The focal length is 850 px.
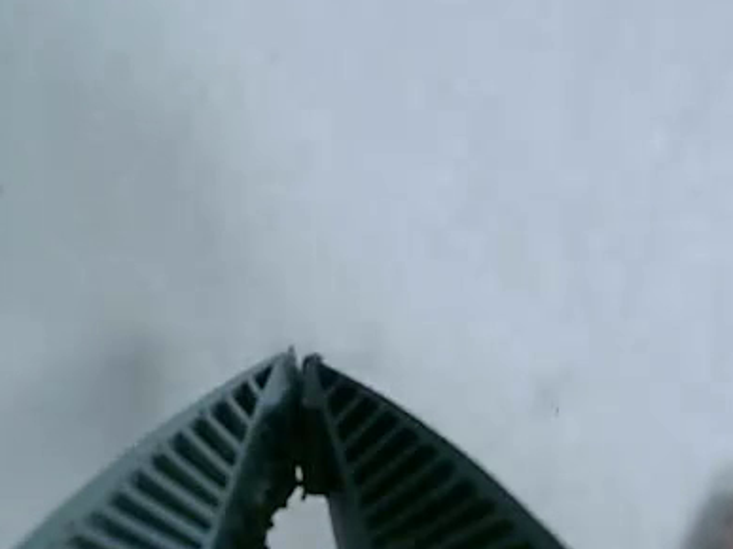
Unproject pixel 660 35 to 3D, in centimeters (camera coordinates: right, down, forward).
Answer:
(5.4, -4.4, 15.8)

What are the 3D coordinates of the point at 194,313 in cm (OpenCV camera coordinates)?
(-2.9, 0.7, 14.5)

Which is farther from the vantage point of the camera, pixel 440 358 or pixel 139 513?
pixel 440 358

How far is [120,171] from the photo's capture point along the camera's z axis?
5.60 inches

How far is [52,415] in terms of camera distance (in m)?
0.141

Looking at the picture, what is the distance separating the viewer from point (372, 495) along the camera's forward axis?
99 mm

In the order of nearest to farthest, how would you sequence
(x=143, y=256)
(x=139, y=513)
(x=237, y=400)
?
(x=139, y=513)
(x=237, y=400)
(x=143, y=256)

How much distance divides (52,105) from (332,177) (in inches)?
1.90

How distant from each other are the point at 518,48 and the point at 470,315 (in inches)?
1.93

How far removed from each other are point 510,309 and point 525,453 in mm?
26

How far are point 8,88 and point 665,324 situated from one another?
122 mm

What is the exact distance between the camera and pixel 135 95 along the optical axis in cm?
14.3

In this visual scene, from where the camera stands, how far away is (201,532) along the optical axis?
0.092m

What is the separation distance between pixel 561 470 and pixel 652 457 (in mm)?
17

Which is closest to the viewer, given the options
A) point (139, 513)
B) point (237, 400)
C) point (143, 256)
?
point (139, 513)

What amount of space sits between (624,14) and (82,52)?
97 millimetres

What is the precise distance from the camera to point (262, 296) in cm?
14.7

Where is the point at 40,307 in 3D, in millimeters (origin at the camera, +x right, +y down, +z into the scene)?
(-54, 5, 141)

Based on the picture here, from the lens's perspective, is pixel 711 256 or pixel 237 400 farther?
pixel 711 256

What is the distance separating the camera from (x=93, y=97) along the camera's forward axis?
0.464 ft

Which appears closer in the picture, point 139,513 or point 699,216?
point 139,513

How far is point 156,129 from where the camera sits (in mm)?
143

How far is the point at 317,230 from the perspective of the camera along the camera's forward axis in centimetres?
14.8
